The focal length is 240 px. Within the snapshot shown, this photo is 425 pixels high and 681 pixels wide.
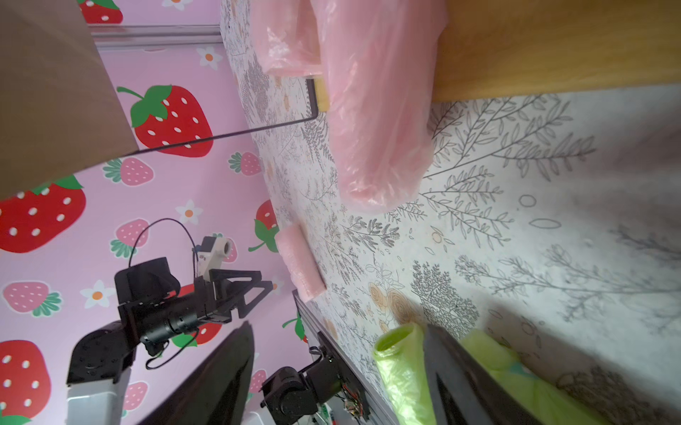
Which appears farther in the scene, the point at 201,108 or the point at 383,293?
the point at 201,108

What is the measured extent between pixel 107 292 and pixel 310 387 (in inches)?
20.82

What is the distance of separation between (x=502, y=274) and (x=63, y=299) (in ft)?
2.716

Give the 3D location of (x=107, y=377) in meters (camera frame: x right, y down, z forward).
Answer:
(-0.314, 0.217, 0.326)

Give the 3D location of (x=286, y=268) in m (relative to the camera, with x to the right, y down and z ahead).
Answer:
(-0.159, 0.177, 0.758)

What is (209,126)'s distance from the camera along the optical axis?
0.654 metres

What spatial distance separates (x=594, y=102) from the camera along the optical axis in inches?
3.25

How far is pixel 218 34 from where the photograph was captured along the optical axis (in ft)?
2.082

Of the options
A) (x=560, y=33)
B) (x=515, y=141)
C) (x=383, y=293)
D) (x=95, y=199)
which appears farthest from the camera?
(x=95, y=199)

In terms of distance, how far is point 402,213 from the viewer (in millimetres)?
189

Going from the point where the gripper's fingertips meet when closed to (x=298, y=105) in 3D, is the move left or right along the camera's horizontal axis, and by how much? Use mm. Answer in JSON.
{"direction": "left", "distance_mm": 48}

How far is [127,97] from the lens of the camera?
57.5 centimetres

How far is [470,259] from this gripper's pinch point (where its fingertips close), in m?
0.098

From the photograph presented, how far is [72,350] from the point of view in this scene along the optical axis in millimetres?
318

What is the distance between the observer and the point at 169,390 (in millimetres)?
631

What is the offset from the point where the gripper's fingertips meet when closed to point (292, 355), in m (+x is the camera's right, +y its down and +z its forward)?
(-0.144, 0.400, 0.685)

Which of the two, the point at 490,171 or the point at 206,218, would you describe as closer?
the point at 490,171

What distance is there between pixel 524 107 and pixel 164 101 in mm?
757

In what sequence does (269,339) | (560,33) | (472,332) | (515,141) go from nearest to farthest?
(560,33) → (515,141) → (472,332) → (269,339)

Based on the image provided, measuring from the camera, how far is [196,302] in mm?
368

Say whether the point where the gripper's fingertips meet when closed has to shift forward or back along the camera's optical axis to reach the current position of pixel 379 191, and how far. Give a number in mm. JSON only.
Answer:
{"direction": "forward", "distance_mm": 26}

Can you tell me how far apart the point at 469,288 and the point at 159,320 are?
0.429 metres

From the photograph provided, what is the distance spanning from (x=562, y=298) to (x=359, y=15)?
145 millimetres

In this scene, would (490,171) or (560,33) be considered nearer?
(560,33)

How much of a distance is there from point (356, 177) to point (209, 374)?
0.091m

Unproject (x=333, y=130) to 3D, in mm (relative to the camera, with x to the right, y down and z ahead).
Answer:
(-1, -36, 118)

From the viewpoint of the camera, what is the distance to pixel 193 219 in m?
0.643
